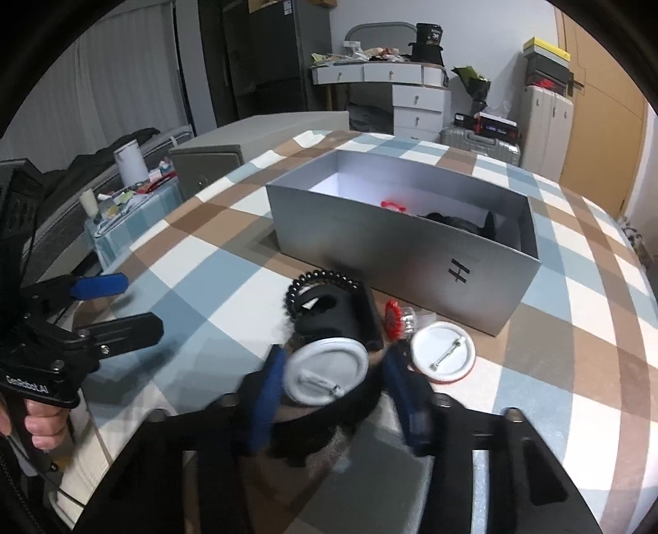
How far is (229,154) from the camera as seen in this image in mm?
405

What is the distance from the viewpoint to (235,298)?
0.180 meters

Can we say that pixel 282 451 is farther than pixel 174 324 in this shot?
No

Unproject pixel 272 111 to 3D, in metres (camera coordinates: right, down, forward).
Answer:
(-0.547, -1.500, 1.761)

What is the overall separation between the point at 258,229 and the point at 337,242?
0.374ft

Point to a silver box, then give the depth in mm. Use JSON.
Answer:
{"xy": [411, 254], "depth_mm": 140}

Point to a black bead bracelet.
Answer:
(317, 279)

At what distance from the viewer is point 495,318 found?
131mm

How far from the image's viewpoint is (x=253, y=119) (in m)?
0.657

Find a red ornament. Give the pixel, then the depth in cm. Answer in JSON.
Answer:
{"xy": [395, 318], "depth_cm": 14.0}

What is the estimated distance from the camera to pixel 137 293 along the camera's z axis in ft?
0.630

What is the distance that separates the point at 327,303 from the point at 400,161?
0.473 feet

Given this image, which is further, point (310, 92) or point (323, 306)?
point (310, 92)

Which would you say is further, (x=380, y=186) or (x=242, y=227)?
(x=242, y=227)

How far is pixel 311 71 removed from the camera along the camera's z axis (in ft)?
4.583

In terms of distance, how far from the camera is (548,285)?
16.5 cm

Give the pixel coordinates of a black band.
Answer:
[333,312]

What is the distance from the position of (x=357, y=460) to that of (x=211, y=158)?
1.876ft

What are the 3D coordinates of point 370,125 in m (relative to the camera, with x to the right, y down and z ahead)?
(0.259, -1.221, 1.650)

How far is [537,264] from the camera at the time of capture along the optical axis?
96 mm

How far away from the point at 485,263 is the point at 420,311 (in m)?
0.058
